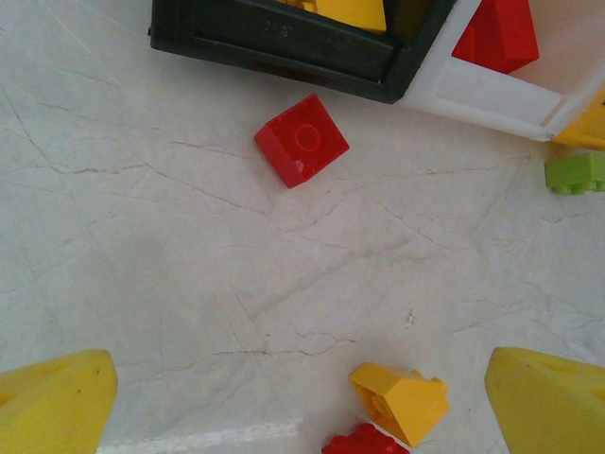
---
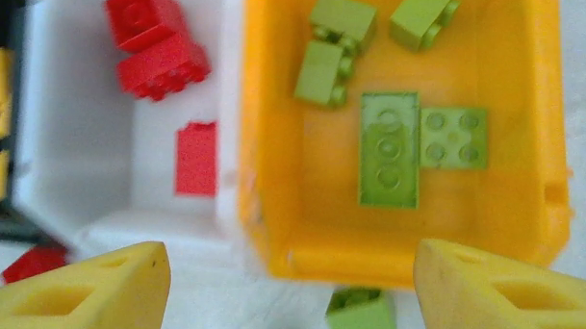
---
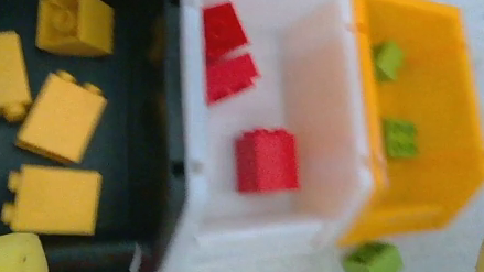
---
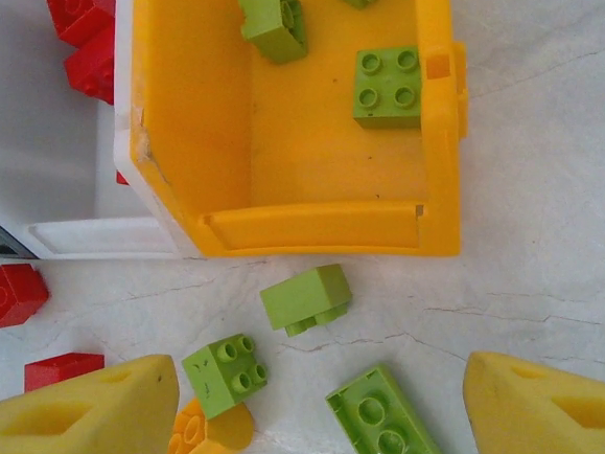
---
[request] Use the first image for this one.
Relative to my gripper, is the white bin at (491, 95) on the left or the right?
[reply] right
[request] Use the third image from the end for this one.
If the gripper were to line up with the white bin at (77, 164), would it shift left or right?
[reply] left
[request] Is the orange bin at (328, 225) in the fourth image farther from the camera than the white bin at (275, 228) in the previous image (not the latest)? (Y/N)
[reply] N
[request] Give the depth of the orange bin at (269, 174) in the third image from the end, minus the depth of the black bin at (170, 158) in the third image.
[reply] -4.0 cm
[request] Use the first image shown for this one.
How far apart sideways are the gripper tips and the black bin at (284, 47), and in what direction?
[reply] 0.6 cm left
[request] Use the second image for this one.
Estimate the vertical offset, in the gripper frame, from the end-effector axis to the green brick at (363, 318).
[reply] 10.1 cm down
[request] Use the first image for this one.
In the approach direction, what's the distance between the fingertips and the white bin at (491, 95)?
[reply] 14.6 cm
